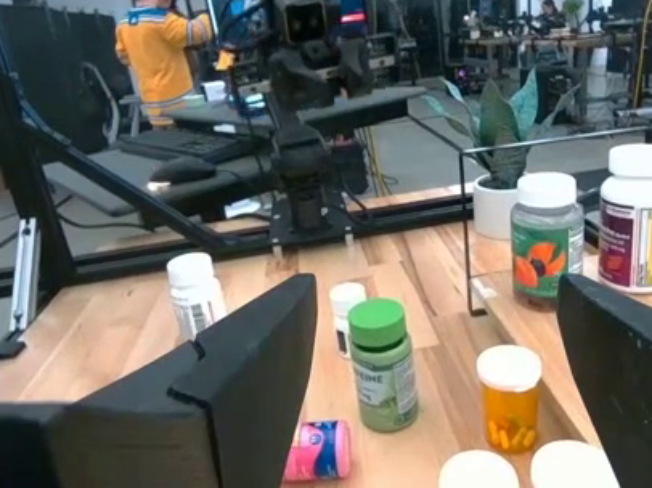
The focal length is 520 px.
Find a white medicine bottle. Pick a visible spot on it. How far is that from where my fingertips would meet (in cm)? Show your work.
Where the fingertips would meet: pixel (445, 292), depth ~ 10.9 cm
White medicine bottle: pixel (196, 291), depth ~ 52.6 cm
Ahead = object depth - fingertip depth = 52.6 - 10.9 = 41.7 cm
Right of the fingertips ~ -21.2 cm
Down from the fingertips ~ 7.0 cm
Straight-line distance = sqrt(ahead**2 + right**2 + down**2) = sqrt(41.7**2 + (-21.2)**2 + 7.0**2) = 47.3 cm
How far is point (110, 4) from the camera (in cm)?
443.4
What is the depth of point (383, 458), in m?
0.384
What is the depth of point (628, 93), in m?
3.938
